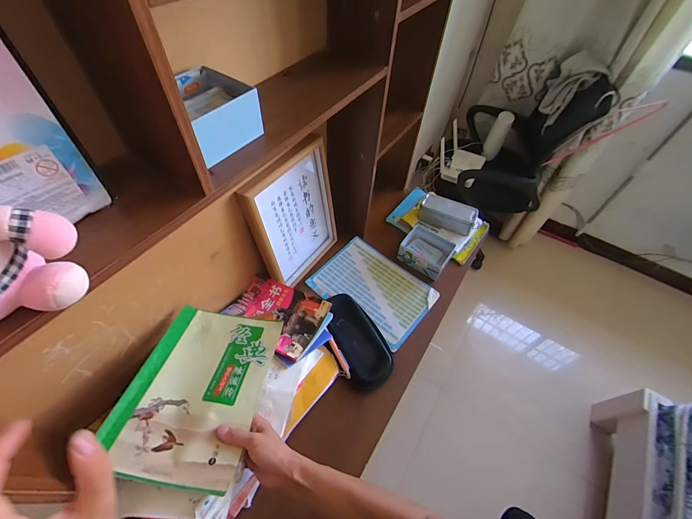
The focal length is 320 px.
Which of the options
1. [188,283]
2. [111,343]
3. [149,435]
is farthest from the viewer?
[188,283]

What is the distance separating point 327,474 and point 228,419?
159 millimetres

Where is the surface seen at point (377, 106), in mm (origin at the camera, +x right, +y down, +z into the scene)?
(62, -299, 620)

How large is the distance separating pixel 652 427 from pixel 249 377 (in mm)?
1313

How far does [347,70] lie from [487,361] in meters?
1.63

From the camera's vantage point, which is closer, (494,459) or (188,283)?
(188,283)

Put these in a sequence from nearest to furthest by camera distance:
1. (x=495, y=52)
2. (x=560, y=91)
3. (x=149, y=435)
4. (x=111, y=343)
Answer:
(x=149, y=435), (x=111, y=343), (x=560, y=91), (x=495, y=52)

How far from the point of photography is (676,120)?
4.145 ft

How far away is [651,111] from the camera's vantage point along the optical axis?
1.23 meters

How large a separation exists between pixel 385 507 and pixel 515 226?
1.56 metres

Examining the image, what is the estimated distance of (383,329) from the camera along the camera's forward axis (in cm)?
75.3

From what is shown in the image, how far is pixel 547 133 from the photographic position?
1.32 metres

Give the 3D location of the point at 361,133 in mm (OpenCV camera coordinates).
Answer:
(34, -272, 683)

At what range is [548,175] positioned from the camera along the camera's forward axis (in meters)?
1.44

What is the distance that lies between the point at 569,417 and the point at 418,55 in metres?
1.47

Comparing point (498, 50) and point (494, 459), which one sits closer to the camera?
point (494, 459)

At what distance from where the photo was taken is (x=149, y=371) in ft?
1.59

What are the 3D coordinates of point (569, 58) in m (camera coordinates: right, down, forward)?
(0.869, -0.782, 1.234)

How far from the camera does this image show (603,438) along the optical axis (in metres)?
1.26

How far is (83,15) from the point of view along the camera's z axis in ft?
0.80

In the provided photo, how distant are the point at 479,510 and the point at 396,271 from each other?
102.7 cm

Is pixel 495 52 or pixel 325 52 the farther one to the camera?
pixel 495 52

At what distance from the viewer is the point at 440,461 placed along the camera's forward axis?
1268mm
